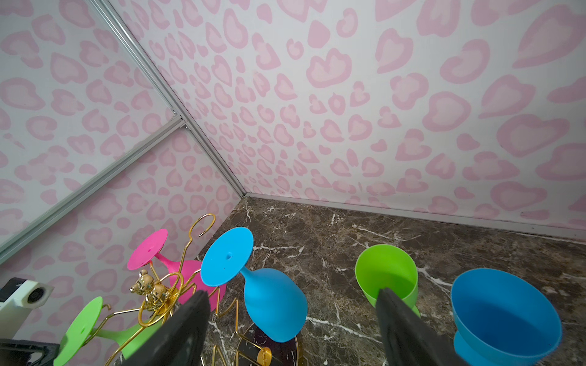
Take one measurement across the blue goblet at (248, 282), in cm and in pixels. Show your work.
Real span ≈ 18.1 cm
Endpoints: (214, 242), (295, 336)
Span in the image = sqrt((295 - 214)^2 + (336 - 242)^2) = 124 px
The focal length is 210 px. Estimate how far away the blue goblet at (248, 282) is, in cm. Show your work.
Distance = focal length * real span / span in the image = 210 * 18.1 / 124 = 30.7 cm
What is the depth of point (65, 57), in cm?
56.1
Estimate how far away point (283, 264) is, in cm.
58.9
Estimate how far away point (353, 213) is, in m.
0.61
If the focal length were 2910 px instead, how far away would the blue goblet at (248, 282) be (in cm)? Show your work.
Distance = focal length * real span / span in the image = 2910 * 18.1 / 124 = 424.8 cm
